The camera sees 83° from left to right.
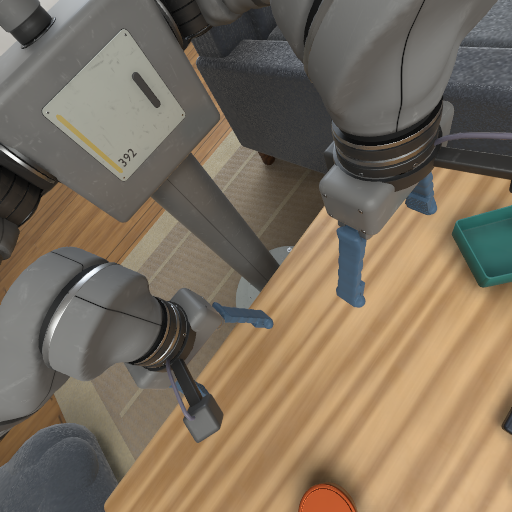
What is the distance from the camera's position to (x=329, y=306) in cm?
69.3

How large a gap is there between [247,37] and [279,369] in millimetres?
1386

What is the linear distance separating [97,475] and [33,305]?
154.9cm

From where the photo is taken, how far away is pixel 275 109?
126.0 cm

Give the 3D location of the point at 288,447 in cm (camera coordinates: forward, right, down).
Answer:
(60.0, 6.8, 40.2)

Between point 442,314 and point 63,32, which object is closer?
point 63,32

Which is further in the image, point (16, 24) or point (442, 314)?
point (442, 314)

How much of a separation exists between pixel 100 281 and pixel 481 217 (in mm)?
724

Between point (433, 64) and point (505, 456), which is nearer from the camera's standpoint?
point (433, 64)

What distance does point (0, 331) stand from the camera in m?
0.178

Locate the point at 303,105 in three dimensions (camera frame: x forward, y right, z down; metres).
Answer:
(1.124, 0.187, -0.592)

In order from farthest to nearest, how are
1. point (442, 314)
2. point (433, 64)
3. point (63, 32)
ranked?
point (442, 314)
point (63, 32)
point (433, 64)

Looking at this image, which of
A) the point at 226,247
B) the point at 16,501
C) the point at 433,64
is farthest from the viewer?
the point at 16,501

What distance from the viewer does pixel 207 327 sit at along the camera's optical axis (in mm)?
296

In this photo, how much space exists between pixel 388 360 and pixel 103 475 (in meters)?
1.414

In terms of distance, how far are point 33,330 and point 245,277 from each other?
3.128 ft

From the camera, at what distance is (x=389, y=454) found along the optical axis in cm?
53.2

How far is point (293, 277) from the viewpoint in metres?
0.763

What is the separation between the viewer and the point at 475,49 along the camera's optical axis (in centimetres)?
75.5

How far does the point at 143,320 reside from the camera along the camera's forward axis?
227 mm

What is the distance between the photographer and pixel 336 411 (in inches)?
23.39

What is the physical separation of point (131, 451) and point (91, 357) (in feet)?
5.377

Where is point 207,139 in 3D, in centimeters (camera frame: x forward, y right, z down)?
(238.0, -40.4, -97.0)
